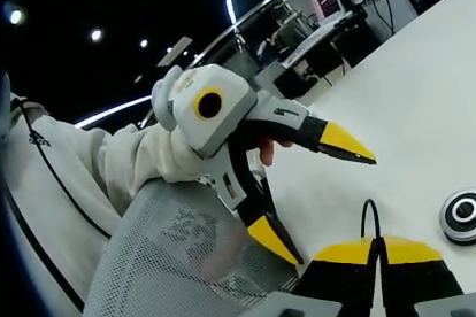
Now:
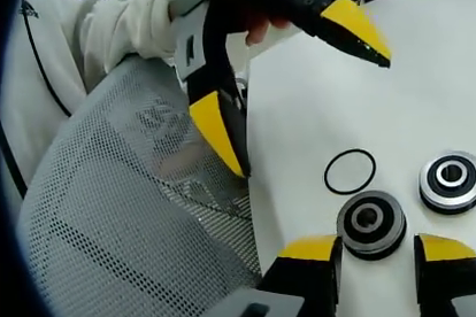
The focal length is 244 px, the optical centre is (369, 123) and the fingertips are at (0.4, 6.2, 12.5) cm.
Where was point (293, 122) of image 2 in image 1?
[316, 200]
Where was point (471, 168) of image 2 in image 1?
out of view
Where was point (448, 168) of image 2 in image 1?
[461, 206]
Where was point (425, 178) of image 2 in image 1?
[444, 219]
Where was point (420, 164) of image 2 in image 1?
[437, 209]
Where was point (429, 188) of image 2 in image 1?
[449, 227]
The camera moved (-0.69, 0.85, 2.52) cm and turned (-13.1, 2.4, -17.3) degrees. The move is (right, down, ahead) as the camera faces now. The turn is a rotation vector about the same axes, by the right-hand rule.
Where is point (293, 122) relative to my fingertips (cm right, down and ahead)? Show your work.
Same point in image 1: (316, 200)
Lens distortion: small
Without the rotation = (316, 200) rotated by (13.1, -2.4, 17.3) degrees = (296, 123)
Parallax in x = 296 − 293 = 3 px, too small to triangulate
Depth ≈ 26.3 cm
Right of the camera ≈ -8.5 cm
Down from the camera ≈ -0.1 cm
Offset = (right, down, depth) − fingertips = (-8.5, -0.1, 26.3) − (0.4, 6.2, 12.5) = (-8.9, -6.3, 13.8) cm
If I closed now, would that point be between the fingertips? no
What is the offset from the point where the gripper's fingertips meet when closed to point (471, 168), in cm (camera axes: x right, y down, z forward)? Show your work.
Same point in image 1: out of view, so can't triangulate
Depth ≈ 14.0 cm
Right of the camera ≈ 6.3 cm
Down from the camera ≈ 2.8 cm
Offset = (right, down, depth) − fingertips = (6.3, 2.8, 14.0) − (0.4, 6.2, 12.5) = (5.9, -3.4, 1.5) cm
If I closed now, would that point be between the fingertips? no
